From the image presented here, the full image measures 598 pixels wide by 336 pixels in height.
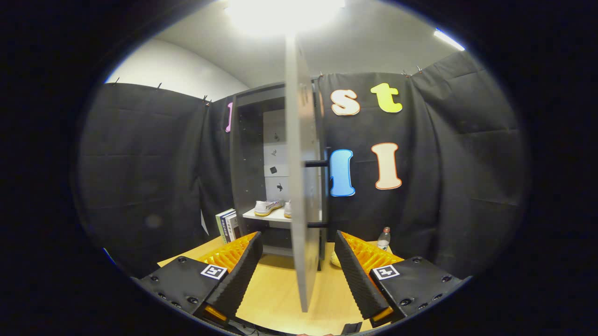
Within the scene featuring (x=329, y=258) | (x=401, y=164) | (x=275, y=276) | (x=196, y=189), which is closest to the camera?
(x=275, y=276)

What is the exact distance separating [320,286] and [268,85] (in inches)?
38.70

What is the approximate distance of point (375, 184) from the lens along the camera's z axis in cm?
82.0

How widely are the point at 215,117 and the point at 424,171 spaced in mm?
1591

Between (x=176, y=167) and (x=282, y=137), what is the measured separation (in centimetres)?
83.3

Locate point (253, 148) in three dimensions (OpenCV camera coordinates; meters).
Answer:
(-0.258, -0.155, 0.759)

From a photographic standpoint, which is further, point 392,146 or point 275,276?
point 392,146

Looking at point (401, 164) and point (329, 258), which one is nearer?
point (329, 258)

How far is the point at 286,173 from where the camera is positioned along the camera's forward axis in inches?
33.49

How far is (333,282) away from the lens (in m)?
0.464

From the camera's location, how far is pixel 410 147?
0.751 metres

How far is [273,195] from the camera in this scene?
0.876 metres

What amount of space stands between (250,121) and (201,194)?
2.705ft

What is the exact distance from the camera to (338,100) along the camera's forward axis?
864 mm

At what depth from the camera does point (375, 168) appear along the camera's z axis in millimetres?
820

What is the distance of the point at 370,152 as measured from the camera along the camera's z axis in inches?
32.62

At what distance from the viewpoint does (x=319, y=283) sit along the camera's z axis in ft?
1.538

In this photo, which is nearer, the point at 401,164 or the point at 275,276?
the point at 275,276

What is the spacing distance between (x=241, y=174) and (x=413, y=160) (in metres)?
0.938

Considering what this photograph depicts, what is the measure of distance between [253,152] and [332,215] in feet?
2.023

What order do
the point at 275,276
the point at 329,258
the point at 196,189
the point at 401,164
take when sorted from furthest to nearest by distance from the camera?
the point at 196,189 → the point at 401,164 → the point at 329,258 → the point at 275,276

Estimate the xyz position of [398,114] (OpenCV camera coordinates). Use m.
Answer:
(0.606, -0.433, 0.764)

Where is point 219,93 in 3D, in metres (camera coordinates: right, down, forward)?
(-0.873, -0.965, 1.210)
